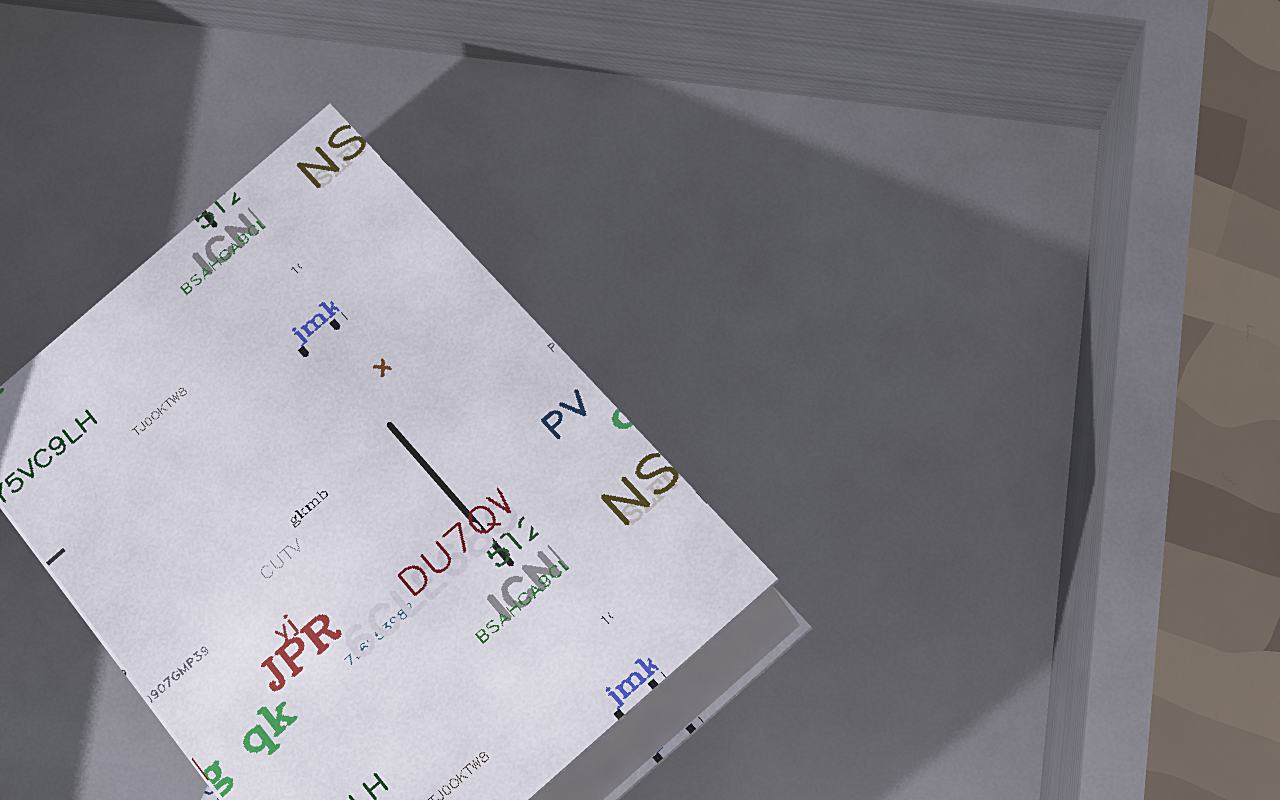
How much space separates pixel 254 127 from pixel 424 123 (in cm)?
4.2

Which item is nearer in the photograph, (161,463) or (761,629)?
(761,629)

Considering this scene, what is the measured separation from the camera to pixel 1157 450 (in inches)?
25.69

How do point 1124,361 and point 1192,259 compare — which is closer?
point 1124,361

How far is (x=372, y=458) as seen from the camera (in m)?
0.662

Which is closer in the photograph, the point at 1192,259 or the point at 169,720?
the point at 169,720

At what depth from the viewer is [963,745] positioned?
2.325 feet

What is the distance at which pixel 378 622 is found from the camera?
0.644m

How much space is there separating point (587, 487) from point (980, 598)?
121 millimetres

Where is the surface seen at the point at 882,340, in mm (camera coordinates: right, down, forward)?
(58, -14, 733)

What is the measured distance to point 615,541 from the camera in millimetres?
635

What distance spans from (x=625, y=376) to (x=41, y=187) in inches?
5.91

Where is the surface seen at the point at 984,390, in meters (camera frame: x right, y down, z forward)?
(0.082, -0.002, 0.730)

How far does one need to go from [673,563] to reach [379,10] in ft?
0.577

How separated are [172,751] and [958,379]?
0.674 ft

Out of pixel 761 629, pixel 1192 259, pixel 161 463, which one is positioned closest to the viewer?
pixel 761 629

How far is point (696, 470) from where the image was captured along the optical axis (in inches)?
28.56

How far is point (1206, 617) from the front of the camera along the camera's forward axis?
0.719 m

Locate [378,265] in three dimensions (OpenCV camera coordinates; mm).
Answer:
(-59, -30, 684)

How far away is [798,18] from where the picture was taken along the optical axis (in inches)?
27.61

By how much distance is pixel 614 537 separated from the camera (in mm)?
635

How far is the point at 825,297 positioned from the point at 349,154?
0.398 feet

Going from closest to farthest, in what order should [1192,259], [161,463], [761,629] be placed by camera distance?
1. [761,629]
2. [161,463]
3. [1192,259]
